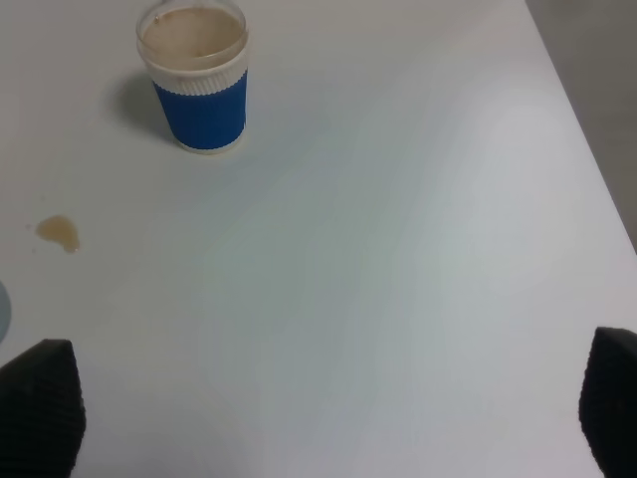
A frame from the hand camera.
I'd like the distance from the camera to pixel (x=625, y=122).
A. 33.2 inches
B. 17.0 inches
A. 33.2 inches
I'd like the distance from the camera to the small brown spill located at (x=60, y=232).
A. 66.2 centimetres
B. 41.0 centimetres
B. 41.0 centimetres
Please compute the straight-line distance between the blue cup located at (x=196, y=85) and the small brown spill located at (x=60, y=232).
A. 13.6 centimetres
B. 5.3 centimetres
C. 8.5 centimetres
A. 13.6 centimetres
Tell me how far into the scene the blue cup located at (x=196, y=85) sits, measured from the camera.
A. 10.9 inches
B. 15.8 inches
B. 15.8 inches
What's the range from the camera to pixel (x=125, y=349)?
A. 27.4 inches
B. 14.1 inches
B. 14.1 inches
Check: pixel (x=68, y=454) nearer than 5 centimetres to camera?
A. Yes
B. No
B. No
